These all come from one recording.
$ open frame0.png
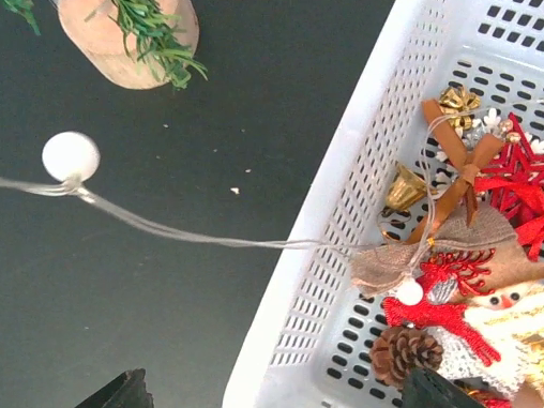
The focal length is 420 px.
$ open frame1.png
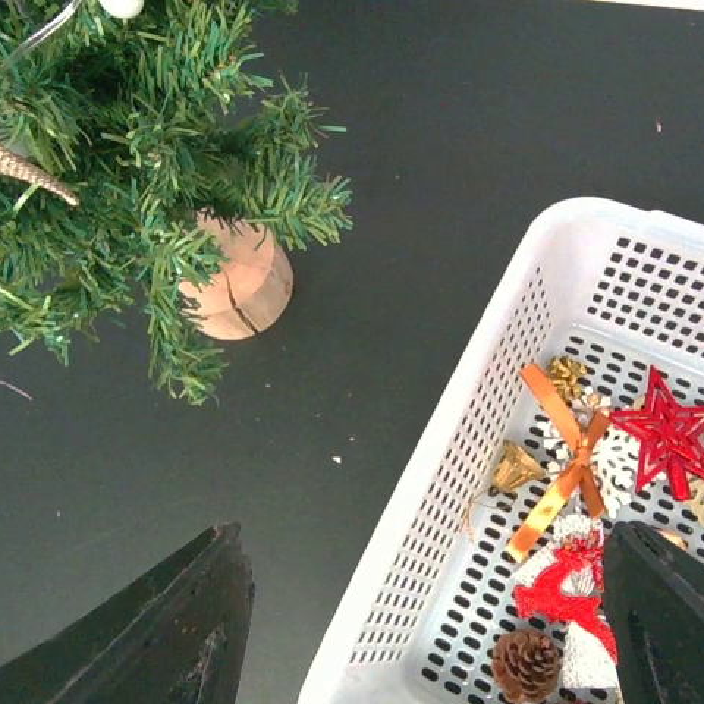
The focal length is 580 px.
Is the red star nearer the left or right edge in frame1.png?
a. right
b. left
a.
